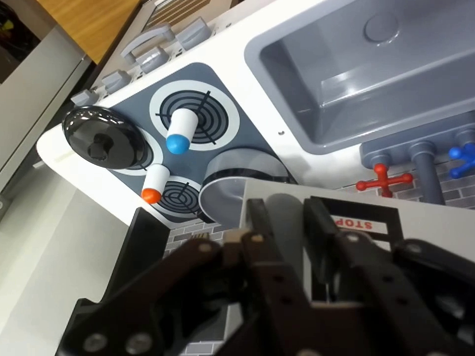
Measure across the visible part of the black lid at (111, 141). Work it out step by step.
True size ≈ 11.9 cm
Edges: (64, 119), (143, 156)
Size in pixels = sqrt((143 - 64)^2 + (156 - 119)^2) = 87 px
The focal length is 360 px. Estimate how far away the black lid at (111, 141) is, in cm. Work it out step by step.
Depth = focal length * true size / size in pixels = 360 * 11.9 / 87 = 49.2 cm
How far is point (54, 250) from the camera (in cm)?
82.1
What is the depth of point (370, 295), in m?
0.09
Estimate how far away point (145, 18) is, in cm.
74.2
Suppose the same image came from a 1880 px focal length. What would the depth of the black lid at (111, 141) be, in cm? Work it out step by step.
Depth = focal length * true size / size in pixels = 1880 * 11.9 / 87 = 257.1 cm
